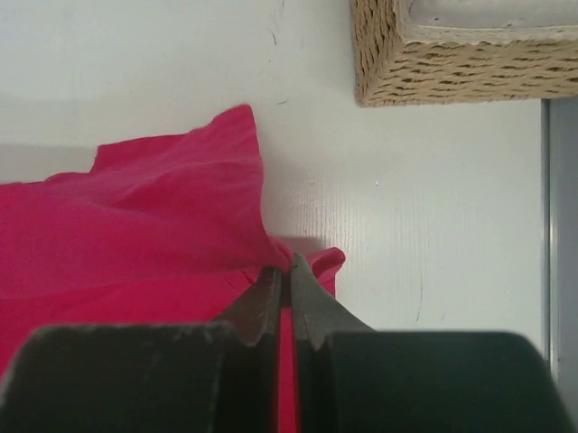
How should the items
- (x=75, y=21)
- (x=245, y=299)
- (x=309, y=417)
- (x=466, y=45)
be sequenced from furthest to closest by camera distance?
(x=75, y=21), (x=466, y=45), (x=245, y=299), (x=309, y=417)

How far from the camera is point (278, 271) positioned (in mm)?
121

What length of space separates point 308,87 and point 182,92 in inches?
5.21

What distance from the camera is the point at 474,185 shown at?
1.246 feet

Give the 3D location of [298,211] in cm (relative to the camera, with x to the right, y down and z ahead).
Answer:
(0.9, -1.0, 37.4)

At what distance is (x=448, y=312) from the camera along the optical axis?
15.03 inches

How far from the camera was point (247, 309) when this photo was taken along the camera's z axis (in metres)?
0.088

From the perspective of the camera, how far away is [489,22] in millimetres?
212

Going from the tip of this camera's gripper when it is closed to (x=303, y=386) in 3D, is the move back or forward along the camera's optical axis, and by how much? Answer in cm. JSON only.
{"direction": "back", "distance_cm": 9.5}

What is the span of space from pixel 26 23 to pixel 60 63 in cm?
5.3

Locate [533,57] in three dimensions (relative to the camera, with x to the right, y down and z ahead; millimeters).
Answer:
(194, -131, 279)

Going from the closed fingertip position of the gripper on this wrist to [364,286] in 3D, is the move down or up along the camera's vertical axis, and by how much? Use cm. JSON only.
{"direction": "down", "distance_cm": 5.2}

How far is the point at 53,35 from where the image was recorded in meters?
0.364

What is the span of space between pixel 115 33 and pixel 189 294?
0.929 ft

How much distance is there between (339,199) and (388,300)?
0.122 m

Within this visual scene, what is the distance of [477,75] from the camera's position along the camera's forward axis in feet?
1.012

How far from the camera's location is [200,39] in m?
0.368

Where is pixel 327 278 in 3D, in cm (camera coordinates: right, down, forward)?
(3.9, 6.0, 37.0)

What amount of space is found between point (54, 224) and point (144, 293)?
0.299ft

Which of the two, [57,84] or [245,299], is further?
[57,84]

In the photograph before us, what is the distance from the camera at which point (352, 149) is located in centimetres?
37.5

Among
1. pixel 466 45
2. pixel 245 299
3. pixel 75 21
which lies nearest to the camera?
pixel 245 299

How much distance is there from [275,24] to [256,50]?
34 mm

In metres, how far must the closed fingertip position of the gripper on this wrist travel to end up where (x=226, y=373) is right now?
0.113

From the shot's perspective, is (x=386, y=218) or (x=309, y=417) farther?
(x=386, y=218)

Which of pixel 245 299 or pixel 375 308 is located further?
pixel 375 308

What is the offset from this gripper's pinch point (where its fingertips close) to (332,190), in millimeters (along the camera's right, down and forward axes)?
(47, -50, 226)
